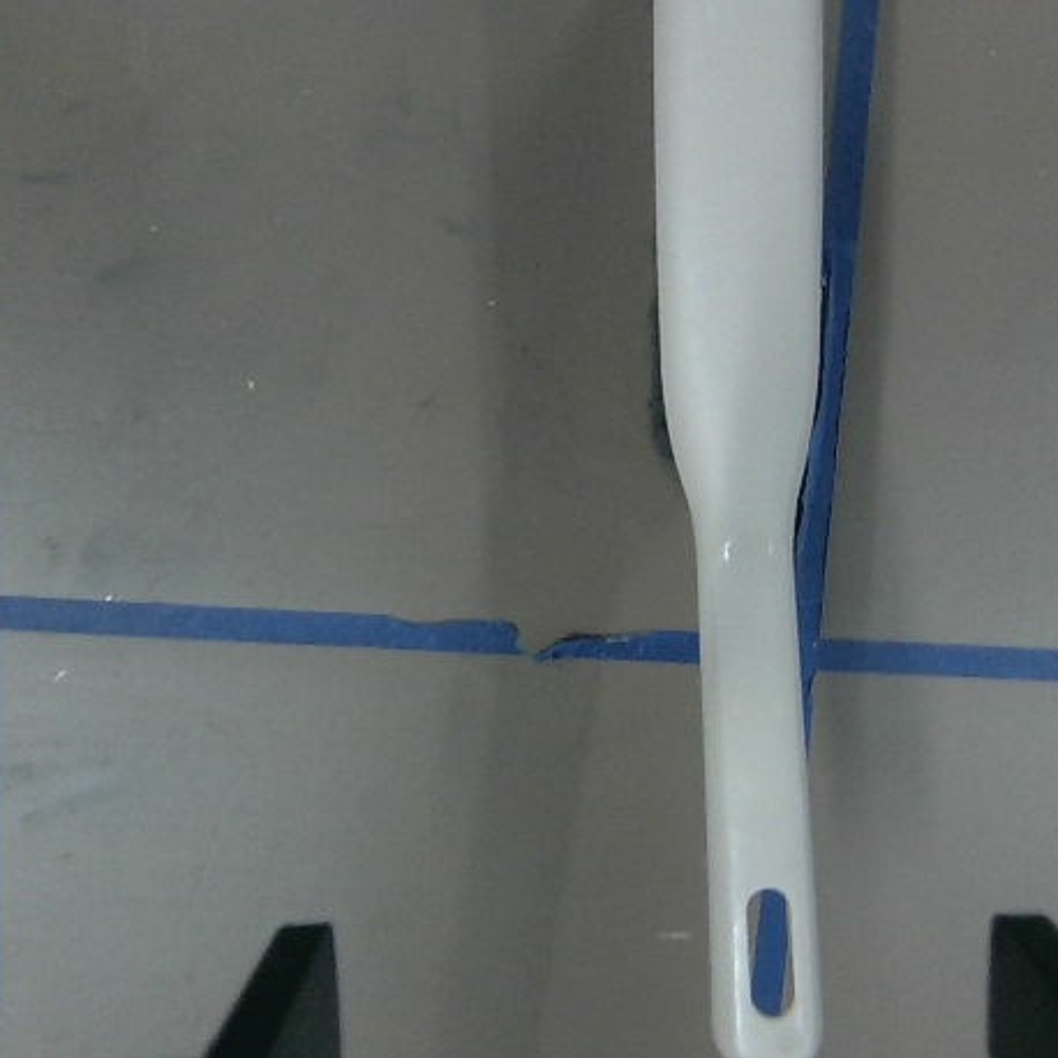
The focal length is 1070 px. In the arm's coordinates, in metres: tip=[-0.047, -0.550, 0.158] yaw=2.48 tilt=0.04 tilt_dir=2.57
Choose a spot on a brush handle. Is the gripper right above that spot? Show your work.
Brush handle: pixel (740, 63)
Where the gripper would land: (597, 705)
Error right in the picture ≈ 0.031 m
Error up in the picture ≈ 0.162 m
Picture right, in the arm's axes = (cos(yaw), sin(yaw)) = (cos(2.48), sin(2.48)) = (-0.789, 0.614)
Picture up, in the arm's axes = (-sin(yaw), cos(yaw)) = (-0.614, -0.789)
Move = error right × picture right + error up × picture up = 0.031 × (-0.789, 0.614) + 0.162 × (-0.614, -0.789) = (-0.124, -0.109) m
Goal = tip + move = (-0.047, -0.550) + (-0.124, -0.109) = (-0.171, -0.659) m
Distance to move = √((-0.124)² + (-0.109)²) = 0.165 m
Lined up (within 0.02 m)? 0.165 ≥ 0.02, so no
